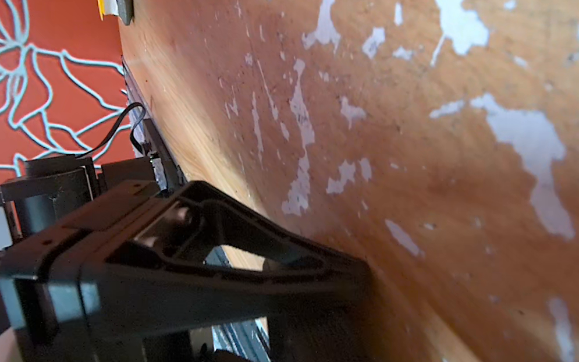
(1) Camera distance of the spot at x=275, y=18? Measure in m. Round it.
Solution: 0.16 metres.
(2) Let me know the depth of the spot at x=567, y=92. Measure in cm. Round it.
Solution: 7 centimetres.
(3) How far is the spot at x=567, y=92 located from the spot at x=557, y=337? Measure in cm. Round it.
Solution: 5 centimetres.
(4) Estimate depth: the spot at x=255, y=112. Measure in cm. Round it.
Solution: 20 centimetres.
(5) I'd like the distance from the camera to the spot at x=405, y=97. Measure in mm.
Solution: 102 millimetres.
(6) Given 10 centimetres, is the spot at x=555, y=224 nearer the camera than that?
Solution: Yes.
